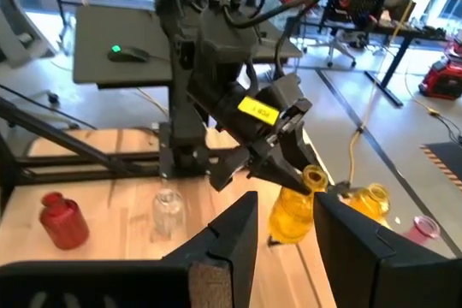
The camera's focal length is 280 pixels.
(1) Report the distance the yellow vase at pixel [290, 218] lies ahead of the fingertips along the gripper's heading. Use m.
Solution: ~0.22 meters
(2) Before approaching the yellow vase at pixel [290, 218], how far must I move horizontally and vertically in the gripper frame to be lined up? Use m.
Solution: 0.02 meters right, then 0.16 meters down
